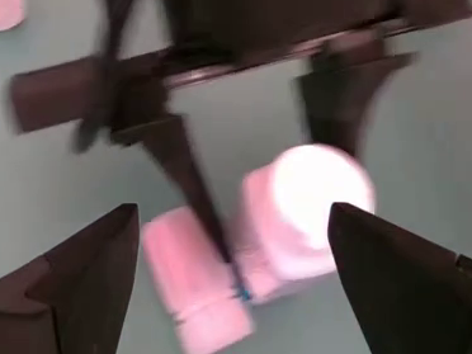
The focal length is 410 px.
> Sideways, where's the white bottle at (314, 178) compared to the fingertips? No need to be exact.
Something like 34 millimetres to the right.
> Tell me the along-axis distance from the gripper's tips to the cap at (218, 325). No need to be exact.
39 millimetres.
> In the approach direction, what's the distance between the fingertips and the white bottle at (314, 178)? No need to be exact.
I'd say 43 millimetres.
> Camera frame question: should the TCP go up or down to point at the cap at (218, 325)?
Down, in its own frame.
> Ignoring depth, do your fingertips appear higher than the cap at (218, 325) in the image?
Yes.
